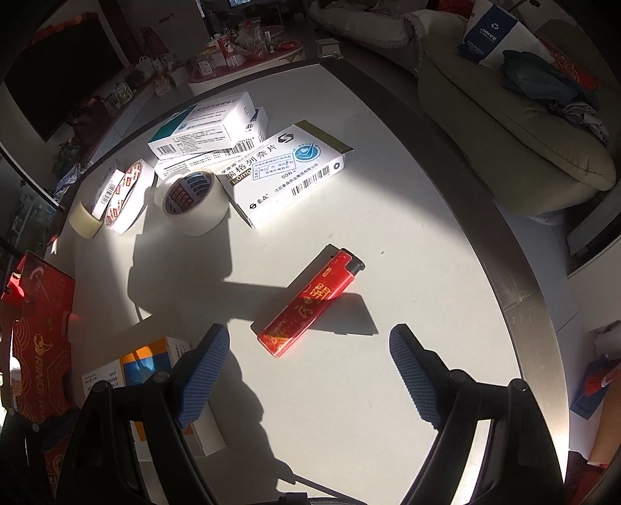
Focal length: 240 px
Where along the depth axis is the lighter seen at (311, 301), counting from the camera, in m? 0.135
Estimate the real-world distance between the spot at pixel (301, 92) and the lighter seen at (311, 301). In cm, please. 28.4
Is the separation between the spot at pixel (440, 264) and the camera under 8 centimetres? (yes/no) no
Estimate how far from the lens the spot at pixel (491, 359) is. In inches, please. 4.3
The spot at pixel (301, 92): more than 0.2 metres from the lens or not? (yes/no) yes
